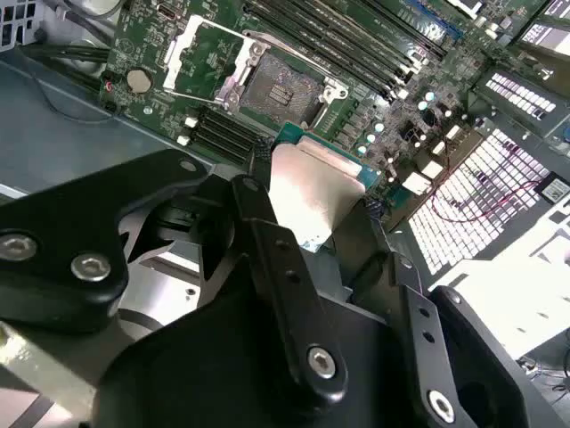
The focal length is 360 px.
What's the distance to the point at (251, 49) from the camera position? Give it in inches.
Approximately 11.3 in.

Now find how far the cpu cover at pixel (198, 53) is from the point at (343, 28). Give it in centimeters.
Approximately 12.1 cm.

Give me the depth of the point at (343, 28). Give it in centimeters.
Approximately 28.0 cm.

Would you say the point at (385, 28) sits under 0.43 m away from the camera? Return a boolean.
True

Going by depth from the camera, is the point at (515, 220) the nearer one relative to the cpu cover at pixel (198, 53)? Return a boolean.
True

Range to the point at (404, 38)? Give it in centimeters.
Approximately 28.3 cm.

